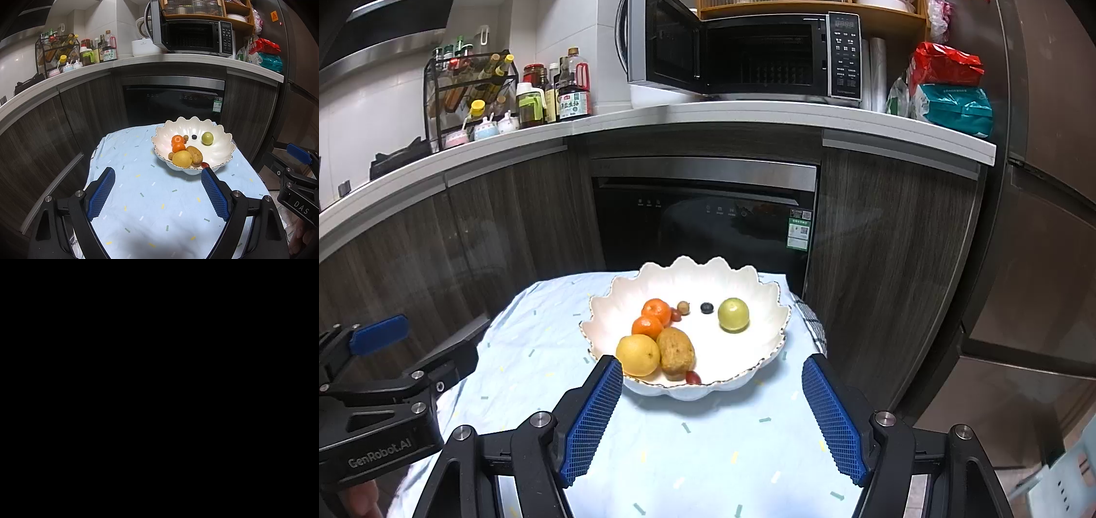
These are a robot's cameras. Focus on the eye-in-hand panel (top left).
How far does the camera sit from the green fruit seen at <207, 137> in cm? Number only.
42.8
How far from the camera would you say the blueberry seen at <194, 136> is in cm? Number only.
47.9
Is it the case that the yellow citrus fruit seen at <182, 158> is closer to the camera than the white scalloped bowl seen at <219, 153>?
Yes
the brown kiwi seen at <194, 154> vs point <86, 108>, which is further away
point <86, 108>
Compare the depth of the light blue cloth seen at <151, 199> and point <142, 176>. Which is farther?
point <142, 176>
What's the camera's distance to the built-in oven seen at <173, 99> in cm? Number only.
64.7
